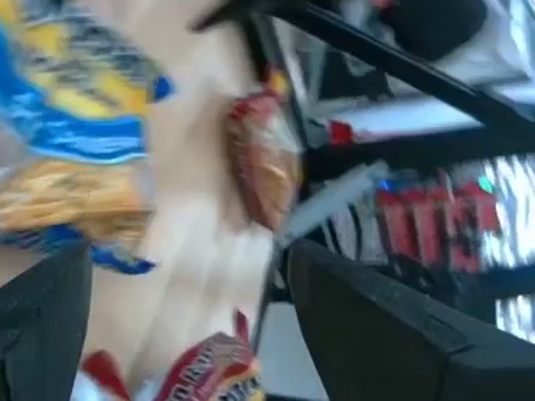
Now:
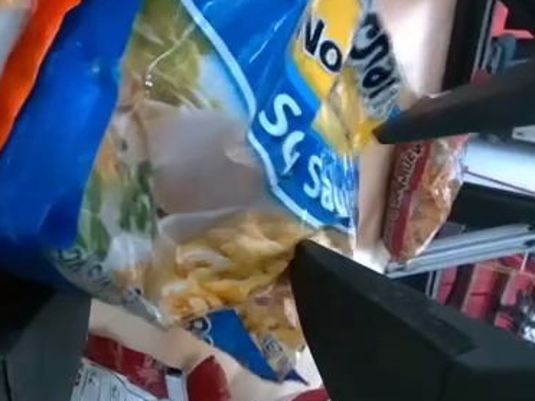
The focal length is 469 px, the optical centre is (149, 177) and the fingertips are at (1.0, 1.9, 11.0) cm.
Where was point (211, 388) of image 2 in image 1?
[109, 376]
